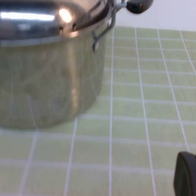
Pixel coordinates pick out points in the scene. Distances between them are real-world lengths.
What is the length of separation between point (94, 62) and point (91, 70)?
0.037 feet

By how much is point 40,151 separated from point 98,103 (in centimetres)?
11.2

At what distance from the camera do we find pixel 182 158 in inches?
4.27

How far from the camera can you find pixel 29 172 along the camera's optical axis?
10.98 inches

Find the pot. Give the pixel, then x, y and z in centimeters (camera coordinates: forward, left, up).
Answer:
[31,78], at (26.4, 7.1, 2.1)

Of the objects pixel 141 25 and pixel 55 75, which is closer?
pixel 55 75

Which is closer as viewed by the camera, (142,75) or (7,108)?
(7,108)

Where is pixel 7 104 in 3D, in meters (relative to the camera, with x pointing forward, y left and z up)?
(0.287, 0.105, -0.008)

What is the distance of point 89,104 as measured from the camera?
353 millimetres

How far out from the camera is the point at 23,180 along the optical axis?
0.272m

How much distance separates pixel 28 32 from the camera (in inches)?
9.19

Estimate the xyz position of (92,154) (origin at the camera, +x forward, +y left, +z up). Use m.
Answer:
(0.300, 0.006, -0.068)

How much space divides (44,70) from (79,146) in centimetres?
10.5

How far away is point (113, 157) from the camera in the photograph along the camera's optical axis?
29.8 cm

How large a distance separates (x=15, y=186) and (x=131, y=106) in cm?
18.9

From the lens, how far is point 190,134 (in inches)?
12.98

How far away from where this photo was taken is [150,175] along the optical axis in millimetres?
283
